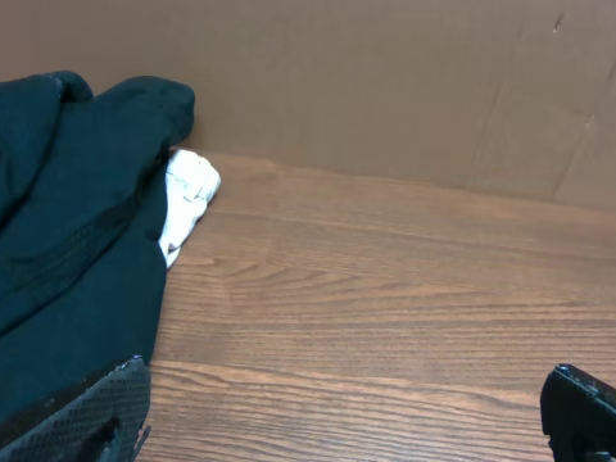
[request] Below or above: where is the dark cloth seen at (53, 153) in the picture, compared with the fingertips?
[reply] Above.
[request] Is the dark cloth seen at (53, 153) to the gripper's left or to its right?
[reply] Left.
